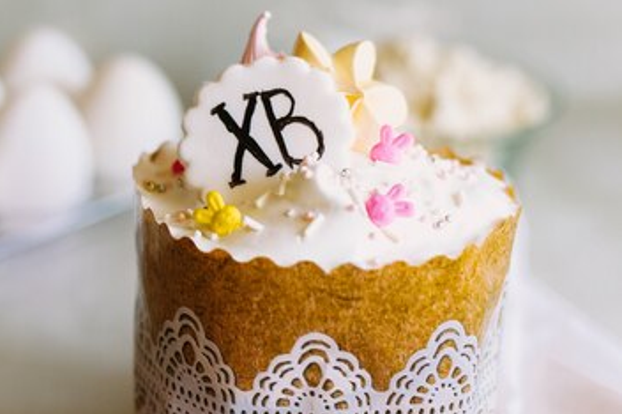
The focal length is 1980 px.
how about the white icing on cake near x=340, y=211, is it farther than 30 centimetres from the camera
yes

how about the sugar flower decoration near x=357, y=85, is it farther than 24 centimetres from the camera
yes

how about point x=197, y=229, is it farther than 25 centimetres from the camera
yes

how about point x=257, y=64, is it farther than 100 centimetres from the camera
no

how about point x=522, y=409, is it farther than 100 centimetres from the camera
no

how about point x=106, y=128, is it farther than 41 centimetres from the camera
yes

